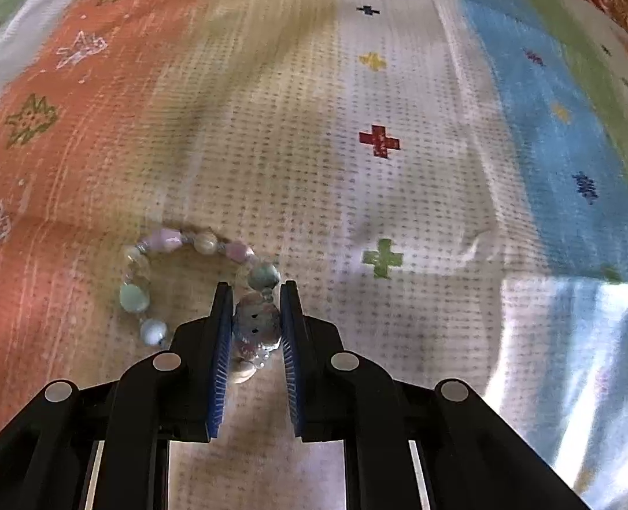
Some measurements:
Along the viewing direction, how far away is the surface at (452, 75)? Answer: approximately 18 cm
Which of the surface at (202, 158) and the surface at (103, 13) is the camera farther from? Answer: the surface at (103, 13)
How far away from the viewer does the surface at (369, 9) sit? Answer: approximately 20 cm
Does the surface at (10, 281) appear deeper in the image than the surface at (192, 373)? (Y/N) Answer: Y
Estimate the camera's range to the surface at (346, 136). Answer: approximately 16 cm
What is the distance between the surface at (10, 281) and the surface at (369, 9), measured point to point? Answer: approximately 27 cm
